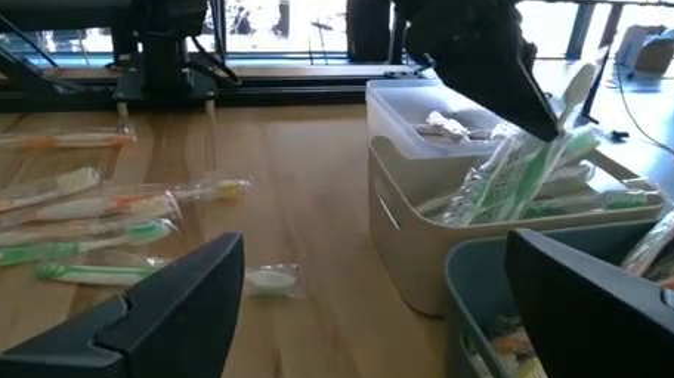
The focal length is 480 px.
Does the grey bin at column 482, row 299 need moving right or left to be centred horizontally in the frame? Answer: Left.
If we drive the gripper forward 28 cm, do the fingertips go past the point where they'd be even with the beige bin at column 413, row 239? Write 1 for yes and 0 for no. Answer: 1
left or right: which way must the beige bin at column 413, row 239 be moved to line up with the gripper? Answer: Left.
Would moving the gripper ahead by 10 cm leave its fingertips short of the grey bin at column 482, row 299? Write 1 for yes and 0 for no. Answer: 1
